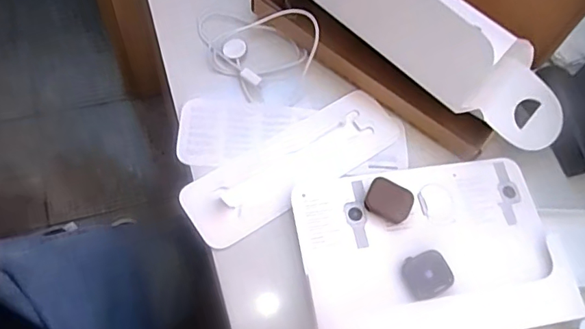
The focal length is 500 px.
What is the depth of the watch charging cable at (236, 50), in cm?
53.0
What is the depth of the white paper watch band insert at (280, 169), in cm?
50.0
